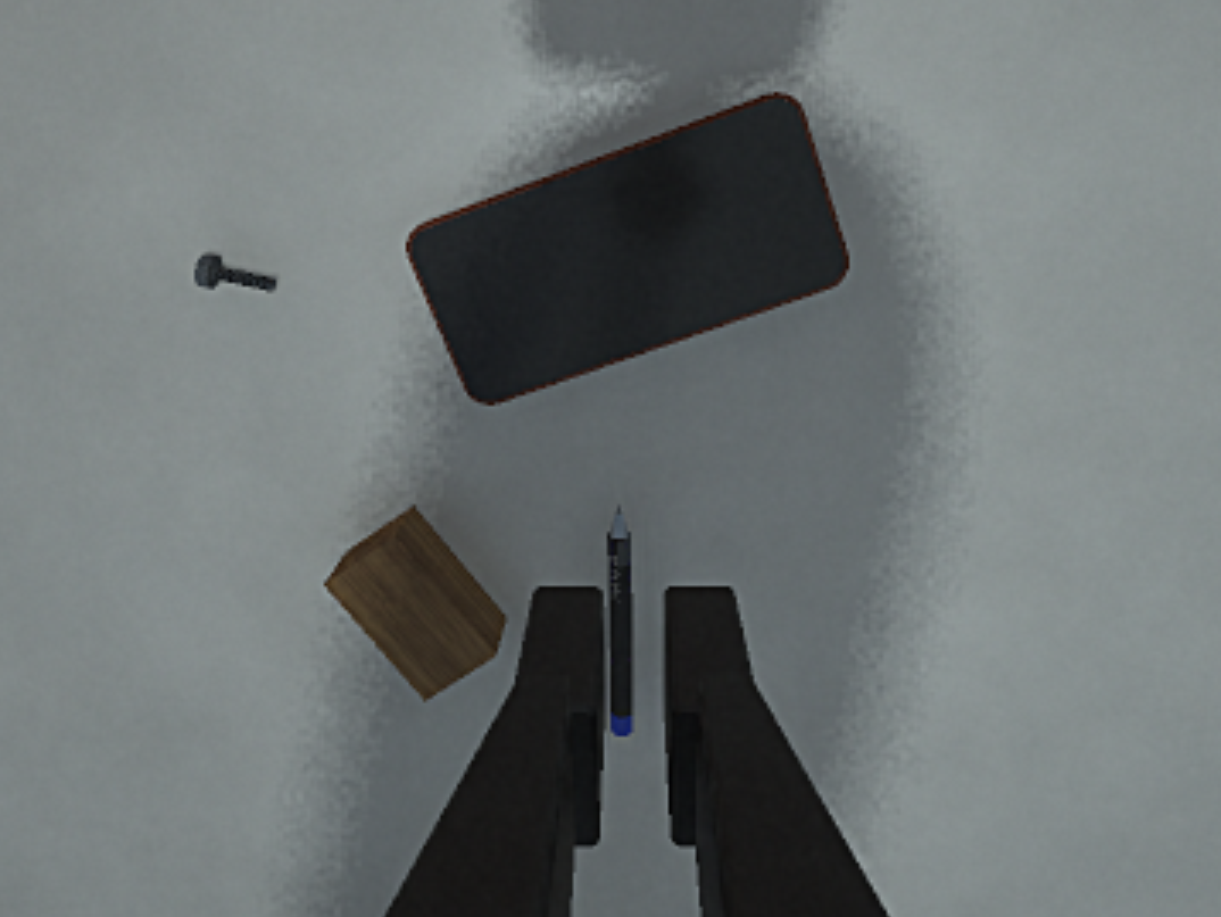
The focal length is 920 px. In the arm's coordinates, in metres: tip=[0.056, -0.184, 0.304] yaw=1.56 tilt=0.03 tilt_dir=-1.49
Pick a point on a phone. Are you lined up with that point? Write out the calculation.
Phone: at (632, 250)
Spot straight below the gripper: (648, 281)
Offset right in the picture ≈ -0.006 m
Offset up in the picture ≈ 0.011 m
Picture right, in the arm's axes = (cos(yaw), sin(yaw)) = (cos(1.56), sin(1.56)) = (0.011, 1.000)
Picture up, in the arm's axes = (-sin(yaw), cos(yaw)) = (-1.000, 0.011)
Move = offset right * picture right + offset up * picture up = -0.006 * (0.011, 1.000) + 0.011 * (-1.000, 0.011) = (-0.011, -0.006) m
Goal = tip + move = (0.056, -0.184) + (-0.011, -0.006) = (0.045, -0.190) m
Length of the move = sqrt((-0.011)^2 + (-0.006)^2) = 0.013 m
Lined up (within 0.02 m)? 0.013 < 0.02, so yes
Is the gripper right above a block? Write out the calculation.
Block: at (417, 605)
Spot straight below the gripper: (648, 281)
Offset right in the picture ≈ -0.085 m
Offset up in the picture ≈ -0.115 m
Picture right, in the arm's axes = (cos(yaw), sin(yaw)) = (cos(1.56), sin(1.56)) = (0.011, 1.000)
Picture up, in the arm's axes = (-sin(yaw), cos(yaw)) = (-1.000, 0.011)
Move = offset right * picture right + offset up * picture up = -0.085 * (0.011, 1.000) + (-0.115) * (-1.000, 0.011) = (0.114, -0.086) m
Goal = tip + move = (0.056, -0.184) + (0.114, -0.086) = (0.170, -0.270) m
Length of the move = sqrt(0.114^2 + (-0.086)^2) = 0.143 m
Lined up (within 0.02 m)? 0.143 >= 0.02, so no
